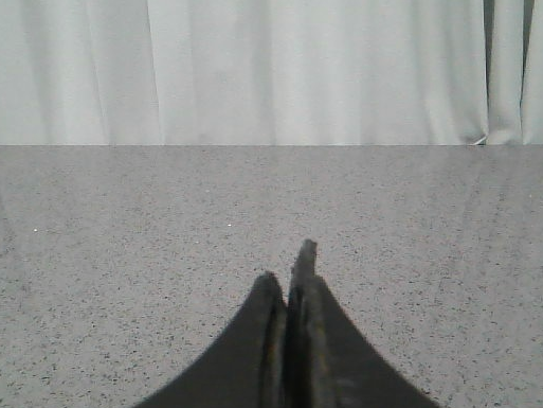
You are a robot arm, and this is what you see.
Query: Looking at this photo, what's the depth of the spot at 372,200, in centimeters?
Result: ~65.2 cm
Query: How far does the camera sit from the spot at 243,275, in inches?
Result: ~20.1 in
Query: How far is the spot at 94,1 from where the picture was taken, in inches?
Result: ~30.1 in
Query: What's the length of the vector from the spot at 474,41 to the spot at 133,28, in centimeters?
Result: ~50.4 cm
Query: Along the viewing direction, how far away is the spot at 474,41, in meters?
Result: ~0.752 m
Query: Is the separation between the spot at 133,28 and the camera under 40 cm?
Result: no
